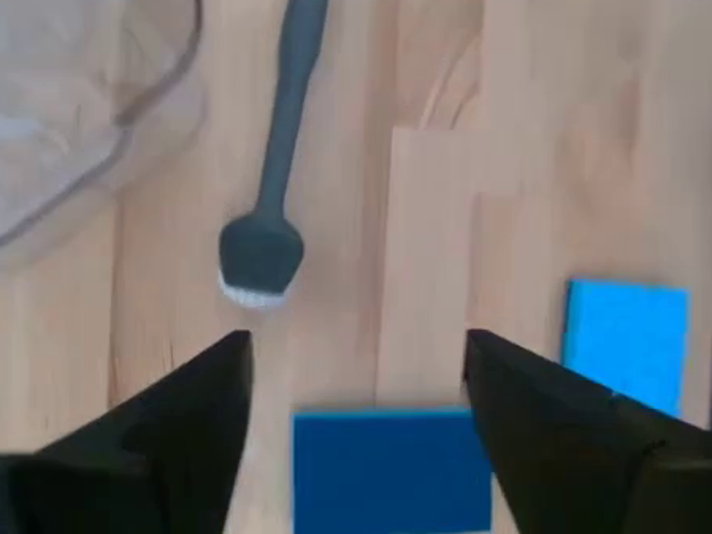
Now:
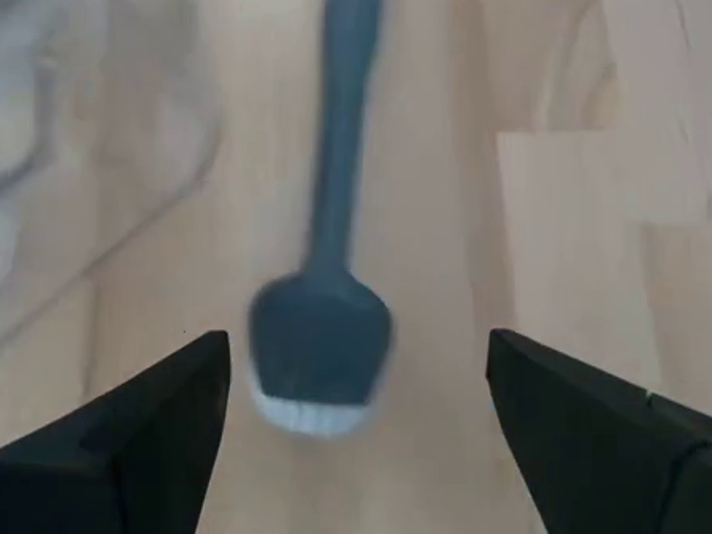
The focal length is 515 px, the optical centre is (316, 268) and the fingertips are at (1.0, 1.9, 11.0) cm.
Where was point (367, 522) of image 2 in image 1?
[281, 356]
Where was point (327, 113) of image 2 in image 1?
[279, 101]
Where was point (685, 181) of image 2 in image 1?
[510, 169]
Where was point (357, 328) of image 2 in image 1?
[283, 252]
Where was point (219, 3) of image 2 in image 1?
[210, 11]
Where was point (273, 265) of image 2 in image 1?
[236, 198]
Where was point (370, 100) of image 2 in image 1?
[310, 93]
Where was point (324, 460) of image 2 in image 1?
[258, 321]
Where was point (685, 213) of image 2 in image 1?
[506, 189]
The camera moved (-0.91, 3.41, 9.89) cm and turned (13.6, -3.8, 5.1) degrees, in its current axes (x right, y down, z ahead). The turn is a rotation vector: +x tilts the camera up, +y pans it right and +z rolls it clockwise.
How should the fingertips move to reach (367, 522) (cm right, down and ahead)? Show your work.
In image 1: (281, 356)
Lens distortion: small
Corrected for the turn = (281, 356) rotated by (-13.6, 3.8, -5.1) degrees = (328, 491)
Shift in x = 328 - 367 = -39 px
Pixels from centre = 328 - 316 = 12 px
Depth = (focal length × move right - pixels from centre × move ahead) / shift = (515 × (-0.91) - 12 × 9.89) / (-39) = (-468.65 - 118.68) / (-39) = -587.33 / (-39) = 15.1 cm
Right of the camera = (x - centre x) × depth / focal length = (367 - 316) × 15.1 / 515 = 1.5 cm
Down from the camera = (y - centre y) × depth / focal length = (522 - 268) × 15.1 / 515 = 7.4 cm
Offset = (right, down, depth) - fingertips = (1.5, 7.4, 15.1) - (1.0, 1.9, 11.0) = (0.5, 5.5, 4.1) cm
Between the fingers? no
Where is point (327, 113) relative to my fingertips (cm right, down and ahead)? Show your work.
In image 1: (279, 101)
Lens distortion: small
Corrected for the turn = (279, 101) rotated by (-13.6, 3.8, -5.1) degrees = (306, 231)
Shift in y = 231 - 113 = 118 px
Pixels from centre = 231 - 268 = -37 px
Depth = (focal length × move down - pixels from centre × move ahead) / shift = (515 × 3.41 - (-37) × 9.89) / 118 = (1756.15 - (-365.93)) / 118 = 2122.08 / 118 = 18.0 cm
Right of the camera = (x - centre x) × depth / focal length = (327 - 316) × 18.0 / 515 = 0.4 cm
Down from the camera = (y - centre y) × depth / focal length = (113 - 268) × 18.0 / 515 = -5.4 cm
Offset = (right, down, depth) - fingertips = (0.4, -5.4, 18.0) - (1.0, 1.9, 11.0) = (-0.6, -7.3, 7.0) cm
Between the fingers? no
